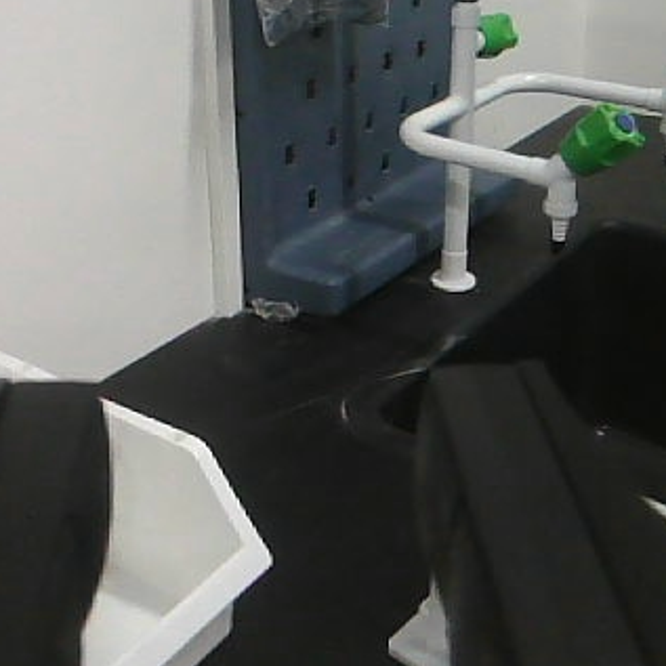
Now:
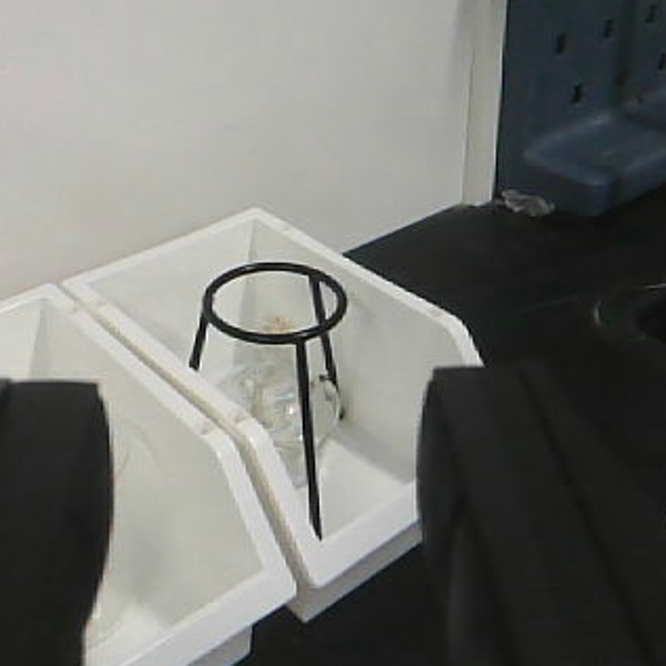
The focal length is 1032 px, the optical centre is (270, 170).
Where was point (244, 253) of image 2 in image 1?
out of view
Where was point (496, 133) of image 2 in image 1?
[239, 244]
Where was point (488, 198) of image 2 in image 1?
[239, 308]
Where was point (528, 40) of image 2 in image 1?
[258, 154]
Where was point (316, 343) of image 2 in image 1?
hidden
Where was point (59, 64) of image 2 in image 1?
out of view
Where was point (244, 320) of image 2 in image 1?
out of view
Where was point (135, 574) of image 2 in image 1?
out of view
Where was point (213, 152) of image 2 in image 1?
out of view
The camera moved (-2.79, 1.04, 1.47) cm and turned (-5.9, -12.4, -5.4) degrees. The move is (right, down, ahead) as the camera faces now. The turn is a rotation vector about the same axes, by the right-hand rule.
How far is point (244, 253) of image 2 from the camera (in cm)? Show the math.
Same point in image 1: out of view, so can't triangulate
Depth ≈ 70.3 cm
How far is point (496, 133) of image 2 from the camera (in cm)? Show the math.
Same point in image 1: (239, 244)
Lens distortion: small
Without the rotation = (239, 244) rotated by (5.9, 12.4, 5.4) degrees = (462, 145)
Parallax in x = 462 - 496 = -34 px
Pixels from centre = 462 - 270 = 192 px
Depth = (focal length · move right - pixels from centre · move ahead) / parallax = (1032 · (-2.79) - 192 · 1.47) / (-34) = (-2879.28 - 282.24) / (-34) = -3161.52 / (-34) = 93.0 cm
